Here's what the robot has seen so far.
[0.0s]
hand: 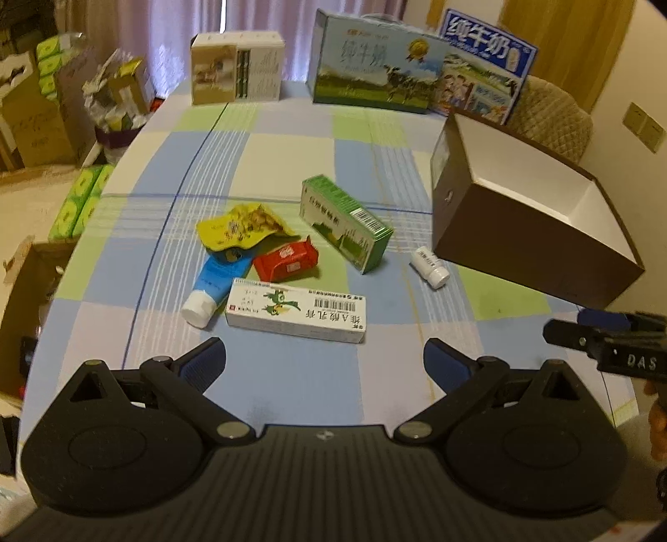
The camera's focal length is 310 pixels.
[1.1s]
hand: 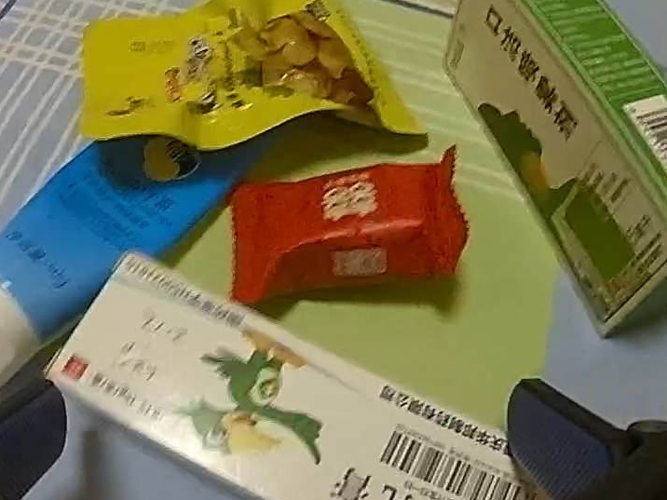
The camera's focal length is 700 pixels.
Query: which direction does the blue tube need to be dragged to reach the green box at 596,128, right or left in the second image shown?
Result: right
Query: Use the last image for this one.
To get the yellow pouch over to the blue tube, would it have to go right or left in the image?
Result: left
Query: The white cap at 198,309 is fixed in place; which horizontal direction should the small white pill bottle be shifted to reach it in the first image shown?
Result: left
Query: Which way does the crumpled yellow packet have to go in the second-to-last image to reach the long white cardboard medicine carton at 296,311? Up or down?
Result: down
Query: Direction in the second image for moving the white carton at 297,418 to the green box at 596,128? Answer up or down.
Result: up
